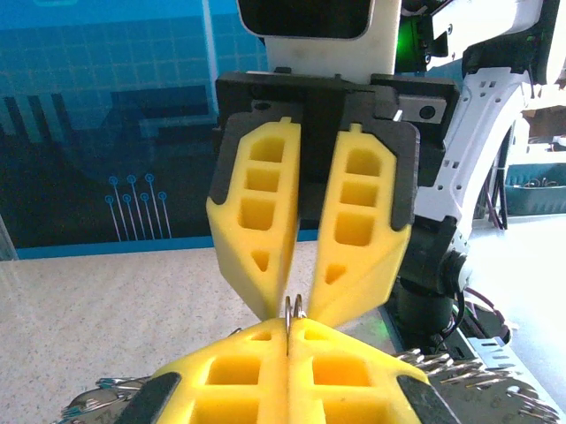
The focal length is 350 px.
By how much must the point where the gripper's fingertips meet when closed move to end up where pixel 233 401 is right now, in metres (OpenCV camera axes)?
(-0.010, -0.002, -0.034)

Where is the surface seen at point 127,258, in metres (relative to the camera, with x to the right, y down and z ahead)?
(-0.294, 0.089, 0.649)

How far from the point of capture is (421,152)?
0.480 feet

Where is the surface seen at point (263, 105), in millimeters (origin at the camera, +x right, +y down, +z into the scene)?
(-8, -40, 131)

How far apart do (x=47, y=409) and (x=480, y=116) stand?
0.556m

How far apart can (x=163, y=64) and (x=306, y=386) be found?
650 millimetres

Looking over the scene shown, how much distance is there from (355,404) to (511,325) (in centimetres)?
46.6

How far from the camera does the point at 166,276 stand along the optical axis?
0.585 m

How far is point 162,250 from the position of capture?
0.696 metres

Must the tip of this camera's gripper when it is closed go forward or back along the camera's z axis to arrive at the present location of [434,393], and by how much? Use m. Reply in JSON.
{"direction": "back", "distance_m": 0.034}

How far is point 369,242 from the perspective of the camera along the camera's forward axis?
0.103 metres

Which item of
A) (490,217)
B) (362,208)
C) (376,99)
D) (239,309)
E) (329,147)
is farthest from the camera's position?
(490,217)

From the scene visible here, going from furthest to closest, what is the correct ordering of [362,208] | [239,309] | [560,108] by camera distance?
1. [560,108]
2. [239,309]
3. [362,208]

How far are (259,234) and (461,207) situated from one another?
0.313m

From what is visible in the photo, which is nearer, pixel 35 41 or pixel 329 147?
pixel 329 147

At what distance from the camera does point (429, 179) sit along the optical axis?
15.4 cm

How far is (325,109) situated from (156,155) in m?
0.599

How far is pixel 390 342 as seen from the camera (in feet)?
1.365

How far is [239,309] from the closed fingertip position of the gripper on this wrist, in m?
0.418

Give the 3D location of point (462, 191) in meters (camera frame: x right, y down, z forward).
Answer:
(0.184, -0.021, 0.352)

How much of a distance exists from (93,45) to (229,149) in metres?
0.623

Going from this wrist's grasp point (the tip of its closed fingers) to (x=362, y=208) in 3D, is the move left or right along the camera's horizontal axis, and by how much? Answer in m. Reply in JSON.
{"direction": "right", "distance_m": 0.022}

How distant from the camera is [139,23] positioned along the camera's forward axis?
574mm

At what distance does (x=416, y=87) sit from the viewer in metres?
0.135

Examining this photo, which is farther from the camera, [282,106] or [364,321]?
[364,321]

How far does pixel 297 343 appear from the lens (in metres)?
0.075

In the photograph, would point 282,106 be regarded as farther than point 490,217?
No
